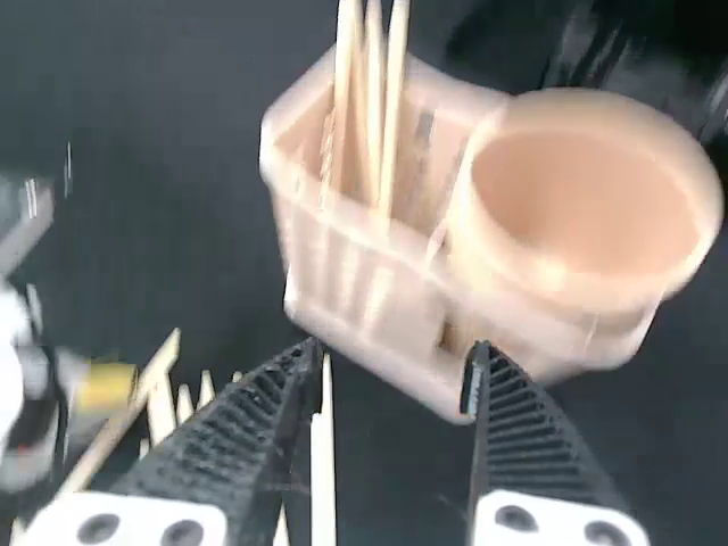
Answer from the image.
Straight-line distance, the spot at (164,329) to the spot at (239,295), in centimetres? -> approx 4.7 centimetres
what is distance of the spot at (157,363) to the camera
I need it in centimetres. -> 29.8 centimetres from the camera.
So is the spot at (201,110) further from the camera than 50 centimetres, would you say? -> Nope
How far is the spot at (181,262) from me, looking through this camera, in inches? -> The depth is 12.6 inches.
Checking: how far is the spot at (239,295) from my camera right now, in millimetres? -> 314 millimetres, roughly.
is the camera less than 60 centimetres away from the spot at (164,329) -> Yep
